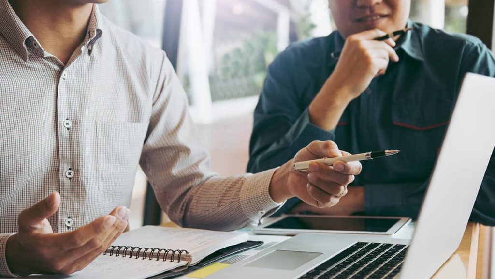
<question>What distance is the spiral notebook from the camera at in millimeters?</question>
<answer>960</answer>
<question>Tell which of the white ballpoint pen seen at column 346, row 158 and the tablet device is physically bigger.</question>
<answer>tablet device</answer>
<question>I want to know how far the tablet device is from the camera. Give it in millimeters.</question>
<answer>1183</answer>
